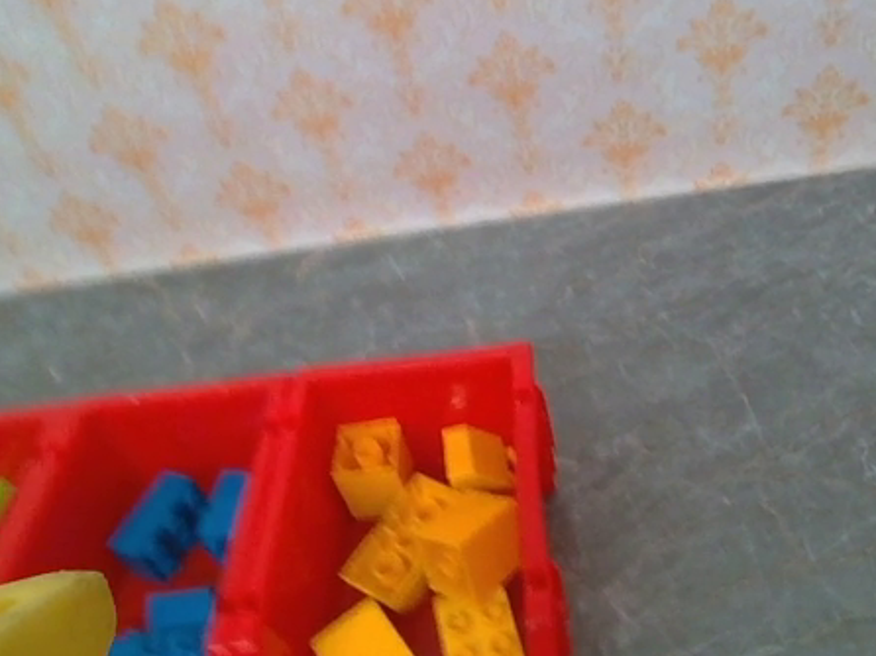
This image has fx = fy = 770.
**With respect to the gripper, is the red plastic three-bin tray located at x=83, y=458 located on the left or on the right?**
left

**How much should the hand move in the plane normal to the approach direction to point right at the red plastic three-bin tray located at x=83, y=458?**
20.9 cm left; 15.6 cm down

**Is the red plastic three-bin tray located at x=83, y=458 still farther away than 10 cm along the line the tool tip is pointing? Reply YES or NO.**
YES

